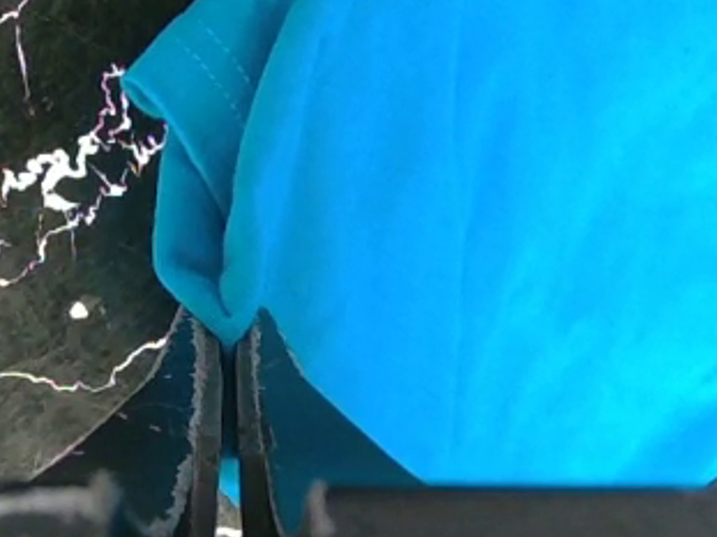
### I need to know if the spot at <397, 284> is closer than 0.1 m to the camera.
No

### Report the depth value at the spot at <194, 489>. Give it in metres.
0.08 m

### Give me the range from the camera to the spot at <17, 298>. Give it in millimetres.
218 mm

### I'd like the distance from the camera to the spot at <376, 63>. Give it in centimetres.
21 cm

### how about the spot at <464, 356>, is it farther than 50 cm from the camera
No

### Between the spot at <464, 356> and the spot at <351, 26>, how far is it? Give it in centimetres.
9 cm

